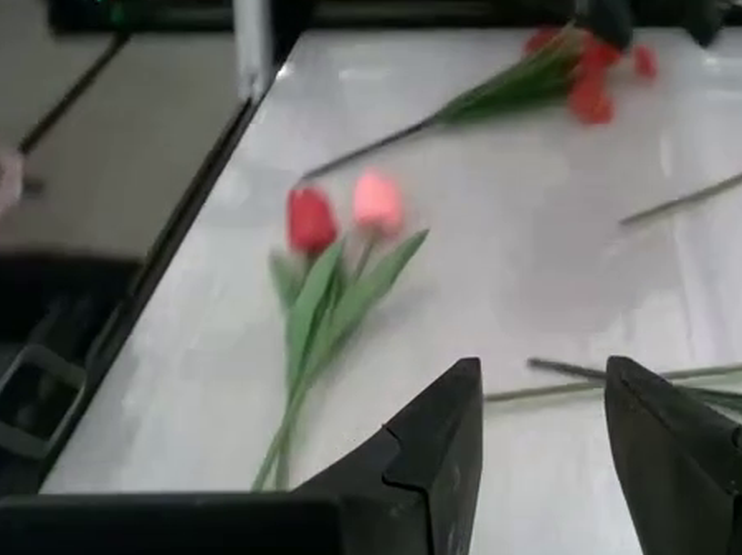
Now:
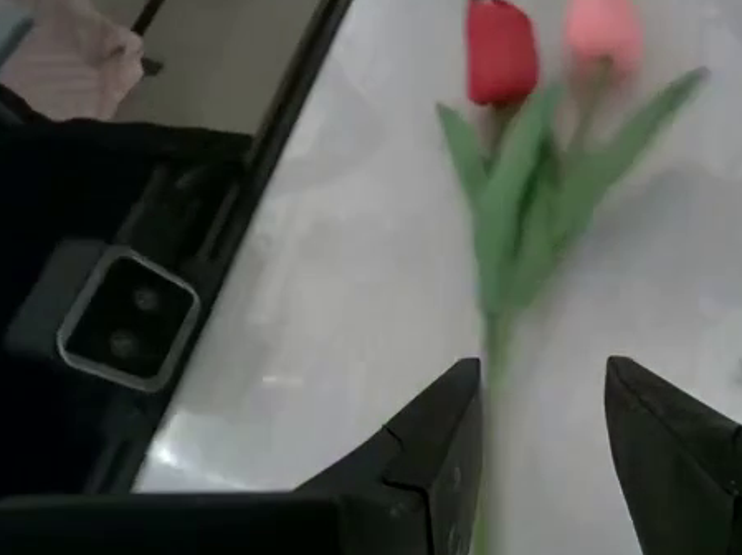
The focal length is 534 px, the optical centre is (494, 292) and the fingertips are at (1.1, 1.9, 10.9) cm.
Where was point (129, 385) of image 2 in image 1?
[22, 452]
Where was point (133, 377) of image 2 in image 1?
[31, 439]
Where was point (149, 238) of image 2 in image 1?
[53, 342]
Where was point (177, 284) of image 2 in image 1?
[71, 376]
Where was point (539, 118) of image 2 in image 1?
[334, 258]
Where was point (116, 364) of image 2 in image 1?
[19, 432]
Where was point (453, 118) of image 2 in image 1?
[280, 257]
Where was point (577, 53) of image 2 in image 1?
[360, 220]
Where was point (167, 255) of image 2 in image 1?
[67, 353]
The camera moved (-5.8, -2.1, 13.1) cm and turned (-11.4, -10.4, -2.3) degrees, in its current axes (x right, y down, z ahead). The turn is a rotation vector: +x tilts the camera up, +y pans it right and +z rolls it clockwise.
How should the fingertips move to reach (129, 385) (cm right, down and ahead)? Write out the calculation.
Same point in image 1: (22, 452)
Lens distortion: small
Without the rotation = (22, 452) rotated by (11.4, 10.4, 2.3) degrees = (181, 315)
Parallax in y = 315 − 385 = -70 px
Pixels from centre = 315 − 292 = 23 px
Depth = (focal length × move down − pixels from centre × move ahead) / parallax = (534 × (-2.1) − 23 × 13.1) / (-70) = (-1121.4 − 301.3) / (-70) = -1422.7 / (-70) = 20.3 cm
Right of the camera ≈ -14.1 cm
Down from the camera ≈ 3.6 cm
Offset = (right, down, depth) − fingertips = (-14.1, 3.6, 20.3) − (1.1, 1.9, 10.9) = (-15.2, 1.7, 9.4) cm
Is that point where the fingertips would close? no
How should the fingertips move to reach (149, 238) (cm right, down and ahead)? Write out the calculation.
Same point in image 1: (53, 342)
Lens distortion: too large to triangulate
Depth ≈ 21.1 cm
Right of the camera ≈ -13.8 cm
Down from the camera ≈ -2.1 cm
Offset = (right, down, depth) − fingertips = (-13.8, -2.1, 21.1) − (1.1, 1.9, 10.9) = (-14.9, -4.0, 10.2) cm
Is that point where the fingertips would close? no
